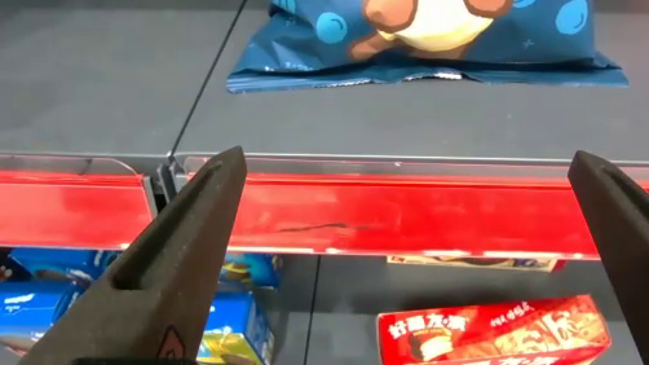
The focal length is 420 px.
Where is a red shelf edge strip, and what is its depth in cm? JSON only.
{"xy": [383, 209], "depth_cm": 19.6}
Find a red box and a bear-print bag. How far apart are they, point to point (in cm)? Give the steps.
Red box: pixel (493, 344), depth ≈ 41.9 cm
Bear-print bag: pixel (422, 8), depth ≈ 17.7 cm
Difference across the image ≈ 25.7 cm
Depth difference = 41.9 − 17.7 = 24.2 cm
Distance = √(difference across the image² + depth difference²) = √(25.7² + 24.2²) = 35.3 cm
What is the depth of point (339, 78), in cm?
21.6
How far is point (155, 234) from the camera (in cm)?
8.3
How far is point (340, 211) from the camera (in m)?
0.198
